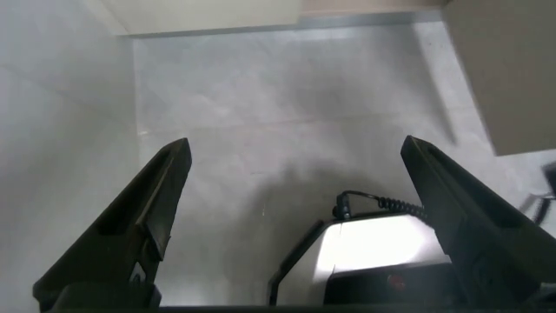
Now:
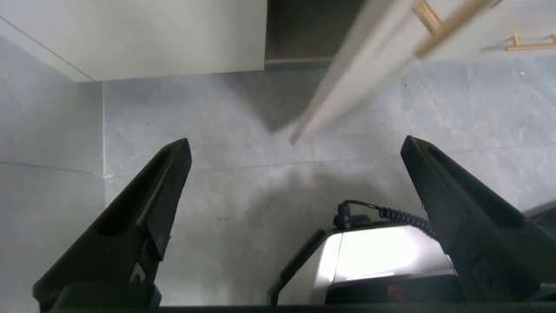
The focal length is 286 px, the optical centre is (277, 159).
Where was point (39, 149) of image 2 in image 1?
[88, 93]
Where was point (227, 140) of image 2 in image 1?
[257, 98]
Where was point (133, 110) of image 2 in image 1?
[165, 69]
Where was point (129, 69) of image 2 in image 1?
[168, 19]
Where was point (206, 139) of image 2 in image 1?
[237, 97]
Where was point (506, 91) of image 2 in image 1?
hidden
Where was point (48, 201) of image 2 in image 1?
[97, 145]
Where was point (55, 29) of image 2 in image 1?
out of view
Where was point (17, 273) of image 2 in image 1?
[78, 206]
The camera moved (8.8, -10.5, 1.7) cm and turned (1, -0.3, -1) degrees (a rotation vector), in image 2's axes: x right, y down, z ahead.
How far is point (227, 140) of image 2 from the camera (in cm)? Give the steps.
In image 1: (257, 98)
Lens distortion: small
With the camera's turn undone = (257, 98) rotated by (-1, 0.3, 1) degrees = (260, 103)
Shift in y = 103 − 140 = -37 px
Pixels from centre = 103 − 159 = -56 px
Depth = (focal length × move down − pixels from centre × move ahead) / shift = (286 × (-10.5) − (-56) × 1.7) / (-37) = (-3003 − (-95.2)) / (-37) = -2907.8 / (-37) = 78.6 cm
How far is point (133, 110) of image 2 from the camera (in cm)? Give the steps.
In image 1: (165, 69)
Lens distortion: small
With the camera's turn undone = (165, 69) rotated by (-1, 0.3, 1) degrees = (169, 73)
Shift in y = 73 − 110 = -37 px
Pixels from centre = 73 − 159 = -86 px
Depth = (focal length × move down − pixels from centre × move ahead) / shift = (286 × (-10.5) − (-86) × 1.7) / (-37) = (-3003 − (-146.2)) / (-37) = -2856.8 / (-37) = 77.2 cm
